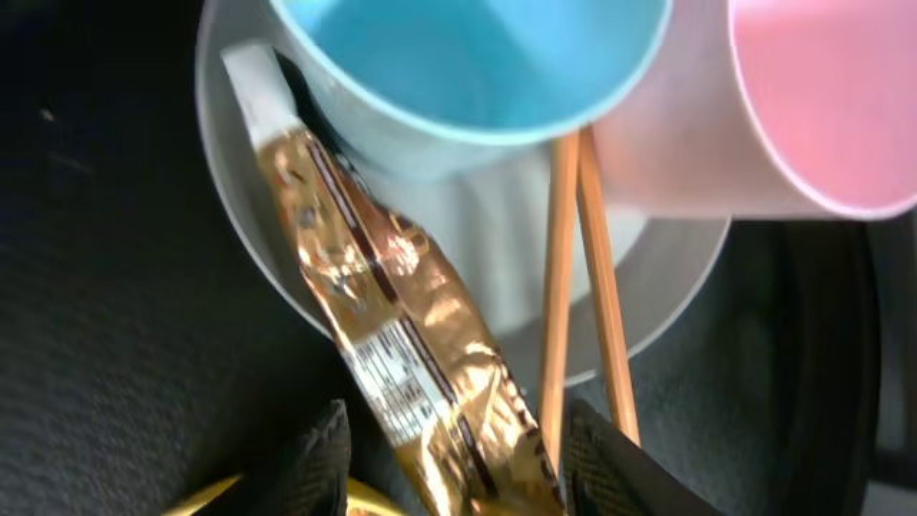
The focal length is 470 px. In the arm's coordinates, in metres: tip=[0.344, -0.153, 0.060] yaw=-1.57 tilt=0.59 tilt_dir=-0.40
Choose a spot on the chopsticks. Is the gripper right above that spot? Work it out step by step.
Chopsticks: pixel (559, 287)
Where the gripper would land: (432, 401)
Error right in the image ≈ 0.043 m
Error up in the image ≈ 0.030 m
Image right, in the arm's axes = (cos(yaw), sin(yaw)) = (cos(-1.57), sin(-1.57)) = (0.001, -1.000)
Image up, in the arm's axes = (-sin(yaw), cos(yaw)) = (1.000, 0.001)
Move = error right * image right + error up * image up = 0.043 * (0.001, -1.000) + 0.030 * (1.000, 0.001) = (0.030, -0.043) m
New position = tip + move = (0.344, -0.153) + (0.030, -0.043) = (0.374, -0.196) m
Length of the move = sqrt(0.030^2 + (-0.043)^2) = 0.052 m
Lined up (within 0.02 m)? 0.052 >= 0.02, so no
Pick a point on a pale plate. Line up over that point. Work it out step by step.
Pale plate: pixel (645, 273)
Where the gripper would land: (432, 401)
Error right in the image ≈ 0.090 m
Error up in the image ≈ 0.037 m
Image right, in the arm's axes = (cos(yaw), sin(yaw)) = (cos(-1.57), sin(-1.57)) = (0.001, -1.000)
Image up, in the arm's axes = (-sin(yaw), cos(yaw)) = (1.000, 0.001)
Move = error right * image right + error up * image up = 0.090 * (0.001, -1.000) + 0.037 * (1.000, 0.001) = (0.037, -0.090) m
New position = tip + move = (0.344, -0.153) + (0.037, -0.090) = (0.381, -0.243) m
Length of the move = sqrt(0.037^2 + (-0.090)^2) = 0.097 m
Lined up already (within 0.02 m)? 0.097 >= 0.02, so no
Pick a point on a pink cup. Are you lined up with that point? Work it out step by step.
Pink cup: pixel (824, 101)
Where the gripper would land: (432, 401)
Error right in the image ≈ 0.104 m
Error up in the image ≈ 0.082 m
Image right, in the arm's axes = (cos(yaw), sin(yaw)) = (cos(-1.57), sin(-1.57)) = (0.001, -1.000)
Image up, in the arm's axes = (-sin(yaw), cos(yaw)) = (1.000, 0.001)
Move = error right * image right + error up * image up = 0.104 * (0.001, -1.000) + 0.082 * (1.000, 0.001) = (0.082, -0.104) m
New position = tip + move = (0.344, -0.153) + (0.082, -0.104) = (0.426, -0.257) m
Length of the move = sqrt(0.082^2 + (-0.104)^2) = 0.132 m
Lined up (within 0.02 m)? 0.132 >= 0.02, so no
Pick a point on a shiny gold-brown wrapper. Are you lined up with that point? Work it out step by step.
Shiny gold-brown wrapper: pixel (387, 301)
Where the gripper would land: (432, 401)
Error right in the image ≈ -0.012 m
Error up in the image ≈ 0.025 m
Image right, in the arm's axes = (cos(yaw), sin(yaw)) = (cos(-1.57), sin(-1.57)) = (0.001, -1.000)
Image up, in the arm's axes = (-sin(yaw), cos(yaw)) = (1.000, 0.001)
Move = error right * image right + error up * image up = -0.012 * (0.001, -1.000) + 0.025 * (1.000, 0.001) = (0.025, 0.012) m
New position = tip + move = (0.344, -0.153) + (0.025, 0.012) = (0.369, -0.141) m
Length of the move = sqrt(0.025^2 + 0.012^2) = 0.028 m
Lined up (within 0.02 m)? 0.028 >= 0.02, so no
